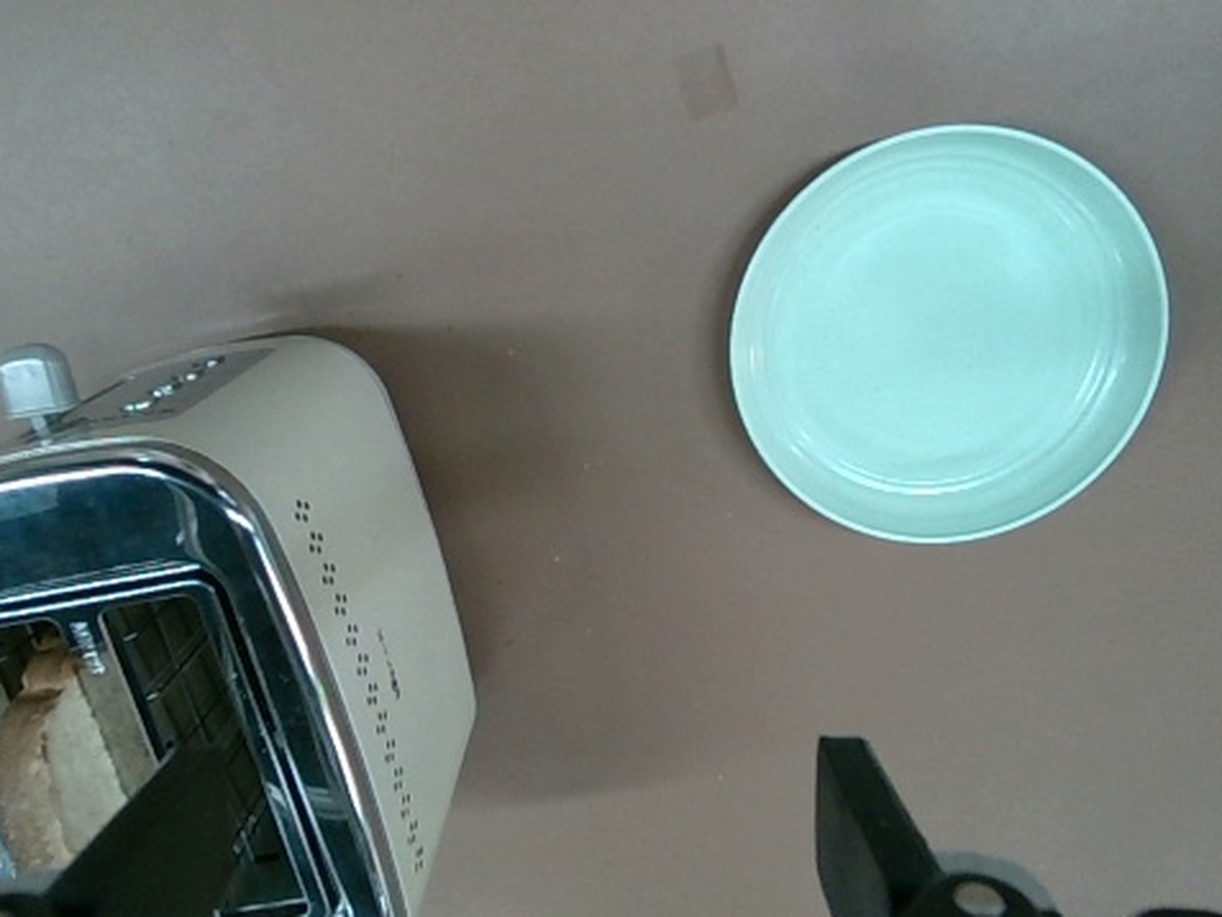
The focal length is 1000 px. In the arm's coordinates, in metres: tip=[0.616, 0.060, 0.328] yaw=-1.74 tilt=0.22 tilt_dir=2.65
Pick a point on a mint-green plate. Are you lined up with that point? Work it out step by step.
Mint-green plate: pixel (951, 318)
Going straight down, the gripper lands at: (617, 313)
Error right in the picture ~ 0.160 m
Error up in the picture ~ -0.003 m
Picture right, in the arm's axes = (cos(yaw), sin(yaw)) = (cos(-1.74), sin(-1.74)) = (-0.168, -0.986)
Picture up, in the arm's axes = (-sin(yaw), cos(yaw)) = (0.986, -0.168)
Move = error right * picture right + error up * picture up = 0.160 * (-0.168, -0.986) + (-0.003) * (0.986, -0.168) = (-0.030, -0.157) m
New position = tip + move = (0.616, 0.060) + (-0.030, -0.157) = (0.586, -0.097) m
Distance to move = sqrt((-0.030)**2 + (-0.157)**2) = 0.160 m
Lined up (within 0.02 m)? 0.160 >= 0.02, so no
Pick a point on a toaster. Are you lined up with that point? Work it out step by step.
Toaster: pixel (211, 531)
Going straight down, the gripper lands at: (617, 313)
Error right in the picture ~ -0.126 m
Error up in the picture ~ -0.032 m
Picture right, in the arm's axes = (cos(yaw), sin(yaw)) = (cos(-1.74), sin(-1.74)) = (-0.168, -0.986)
Picture up, in the arm's axes = (-sin(yaw), cos(yaw)) = (0.986, -0.168)
Move = error right * picture right + error up * picture up = -0.126 * (-0.168, -0.986) + (-0.032) * (0.986, -0.168) = (-0.010, 0.130) m
New position = tip + move = (0.616, 0.060) + (-0.010, 0.130) = (0.606, 0.190) m
Distance to move = sqrt((-0.010)**2 + 0.130**2) = 0.130 m
Lined up (within 0.02 m)? 0.130 >= 0.02, so no
